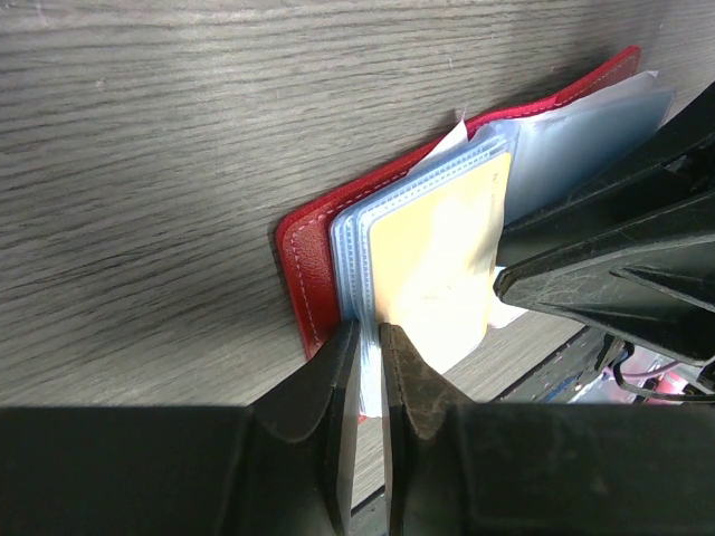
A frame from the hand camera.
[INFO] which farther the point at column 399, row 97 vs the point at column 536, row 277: point at column 536, row 277
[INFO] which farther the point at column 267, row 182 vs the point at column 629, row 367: point at column 629, row 367
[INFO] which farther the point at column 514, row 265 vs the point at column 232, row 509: point at column 514, row 265
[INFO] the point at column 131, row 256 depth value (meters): 0.10
